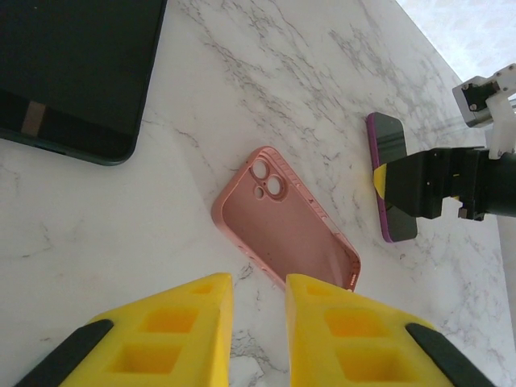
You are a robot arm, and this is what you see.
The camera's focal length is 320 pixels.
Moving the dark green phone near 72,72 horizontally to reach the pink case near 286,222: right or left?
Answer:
right
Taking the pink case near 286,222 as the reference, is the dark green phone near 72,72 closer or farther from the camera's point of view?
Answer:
closer
